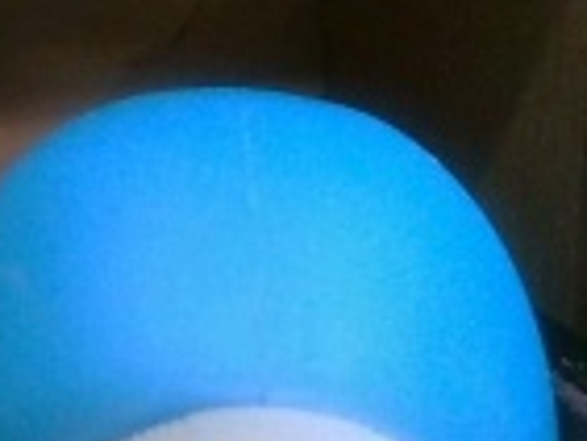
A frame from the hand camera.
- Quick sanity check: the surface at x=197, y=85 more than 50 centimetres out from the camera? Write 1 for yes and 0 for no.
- 0
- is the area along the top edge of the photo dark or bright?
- it's dark along the top edge.
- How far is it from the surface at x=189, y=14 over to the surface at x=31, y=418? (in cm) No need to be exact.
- 17 centimetres
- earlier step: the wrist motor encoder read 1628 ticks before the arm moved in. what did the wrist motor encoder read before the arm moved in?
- 1628 ticks
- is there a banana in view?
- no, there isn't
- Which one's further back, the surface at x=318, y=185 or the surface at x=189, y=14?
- the surface at x=189, y=14
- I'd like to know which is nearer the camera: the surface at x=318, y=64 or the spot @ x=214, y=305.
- the spot @ x=214, y=305
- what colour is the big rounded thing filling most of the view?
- the big rounded thing is bright blue.
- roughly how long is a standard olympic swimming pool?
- about 50 metres
